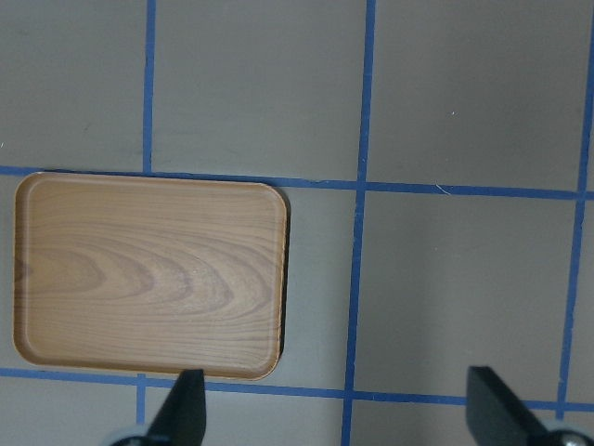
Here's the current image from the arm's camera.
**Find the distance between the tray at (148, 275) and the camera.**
about 499 millimeters

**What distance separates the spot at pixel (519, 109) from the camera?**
about 476 millimeters

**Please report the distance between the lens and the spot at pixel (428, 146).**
about 481 millimeters

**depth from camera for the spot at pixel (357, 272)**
about 492 millimeters

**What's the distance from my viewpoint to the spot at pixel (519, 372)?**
about 494 millimeters

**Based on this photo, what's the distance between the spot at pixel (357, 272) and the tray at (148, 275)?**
about 241 millimeters

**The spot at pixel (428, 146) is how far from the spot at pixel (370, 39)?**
about 134 millimeters

